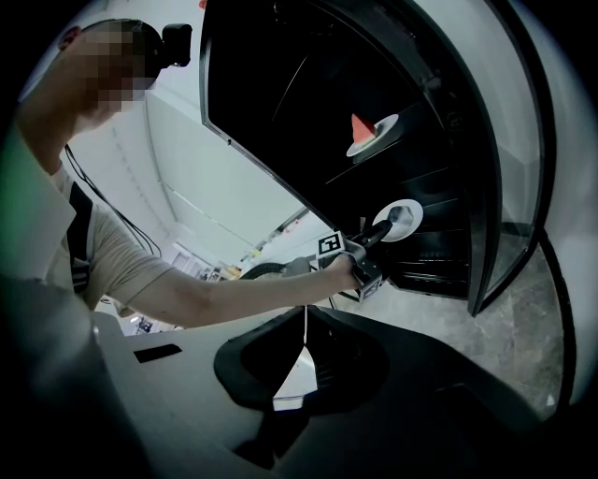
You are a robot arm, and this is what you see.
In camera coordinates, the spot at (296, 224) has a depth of 145.2 cm.
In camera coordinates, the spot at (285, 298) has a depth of 22.6 cm.
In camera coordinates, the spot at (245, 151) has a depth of 31.2 cm.
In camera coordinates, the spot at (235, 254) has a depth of 294.5 cm.
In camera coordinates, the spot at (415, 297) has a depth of 54.7 cm.
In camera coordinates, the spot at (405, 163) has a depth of 37.7 cm.
